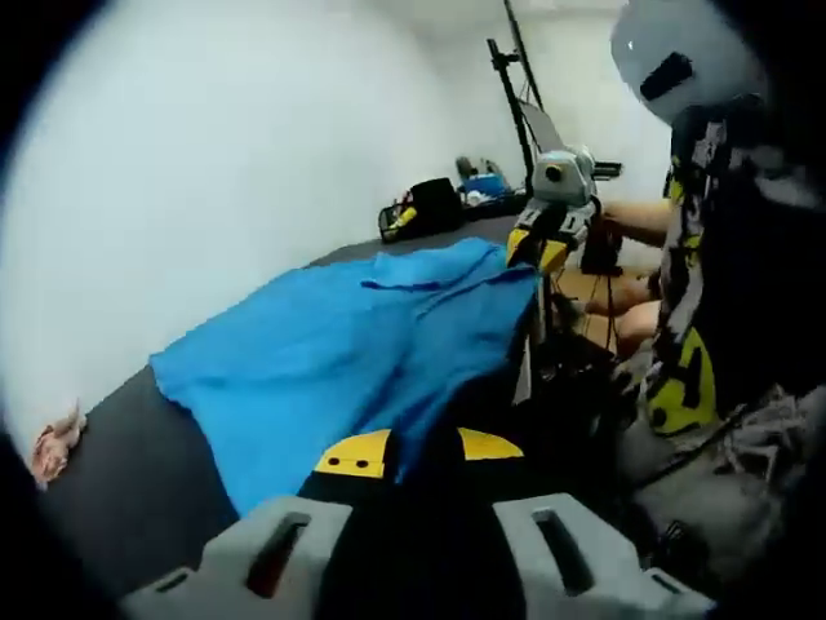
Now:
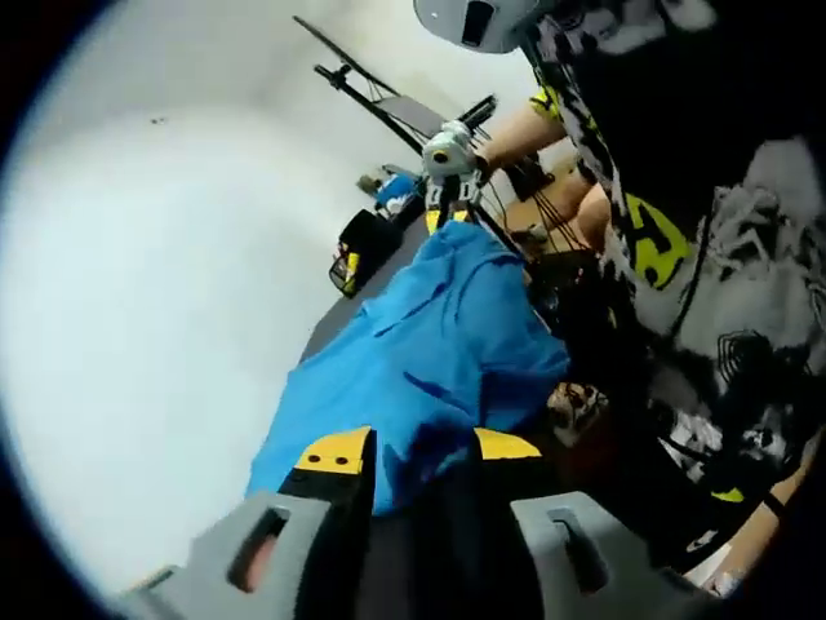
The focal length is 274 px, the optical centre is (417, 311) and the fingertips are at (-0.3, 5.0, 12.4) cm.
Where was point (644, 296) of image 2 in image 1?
[639, 431]
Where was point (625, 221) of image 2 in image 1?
[672, 350]
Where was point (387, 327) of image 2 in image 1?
[376, 284]
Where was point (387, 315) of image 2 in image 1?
[386, 275]
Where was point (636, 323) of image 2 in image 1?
[615, 446]
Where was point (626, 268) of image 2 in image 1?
[641, 392]
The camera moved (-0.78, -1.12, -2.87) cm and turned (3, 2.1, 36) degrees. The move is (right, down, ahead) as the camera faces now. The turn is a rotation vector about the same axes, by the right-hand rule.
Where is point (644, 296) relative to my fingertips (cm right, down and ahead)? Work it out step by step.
In image 1: (639, 431)
Lens distortion: too large to triangulate
Depth ~ 19.2 cm
Right of the camera ~ 21.5 cm
Down from the camera ~ -1.4 cm
Offset = (right, down, depth) - fingertips = (21.5, -1.4, 19.2) - (-0.3, 5.0, 12.4) = (21.8, -6.4, 6.8) cm
Between the fingers? no
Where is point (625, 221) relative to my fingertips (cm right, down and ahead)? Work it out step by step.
In image 1: (672, 350)
Lens distortion: too large to triangulate
Depth ~ 18.7 cm
Right of the camera ~ 19.0 cm
Down from the camera ~ -8.3 cm
Offset = (right, down, depth) - fingertips = (19.0, -8.3, 18.7) - (-0.3, 5.0, 12.4) = (19.3, -13.3, 6.3) cm
Between the fingers? no
